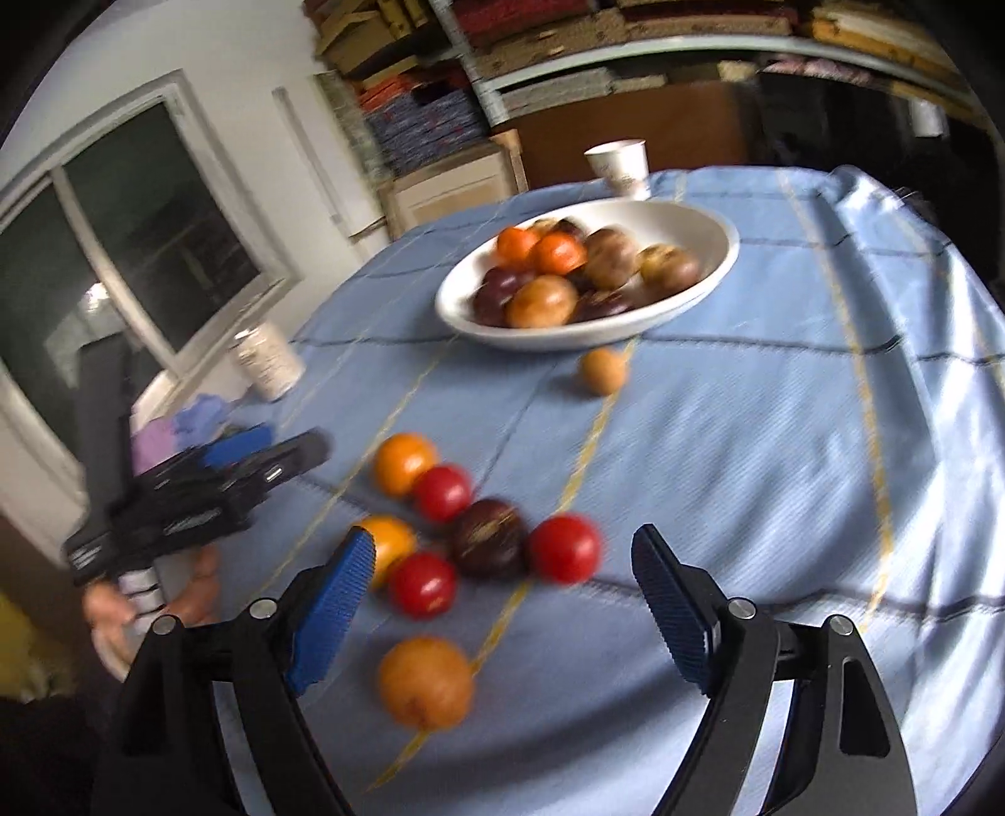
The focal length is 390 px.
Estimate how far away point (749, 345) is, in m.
0.206
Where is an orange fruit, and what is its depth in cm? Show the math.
Location: (402, 457)
Endpoints: (379, 486), (423, 437)
Apparent size = √((423 − 379)² + (486 − 437)²) = 66 px
True size ≈ 3.8 cm
Distance = focal length × true size / apparent size = 390 × 3.8 / 66 = 22.5 cm
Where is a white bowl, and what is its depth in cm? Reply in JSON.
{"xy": [706, 233], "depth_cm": 26.9}
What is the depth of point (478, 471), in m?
0.220
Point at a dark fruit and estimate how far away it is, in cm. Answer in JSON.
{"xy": [490, 533], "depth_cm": 16.8}
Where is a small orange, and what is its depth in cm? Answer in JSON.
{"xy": [556, 253], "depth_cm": 28.4}
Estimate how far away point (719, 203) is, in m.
0.363
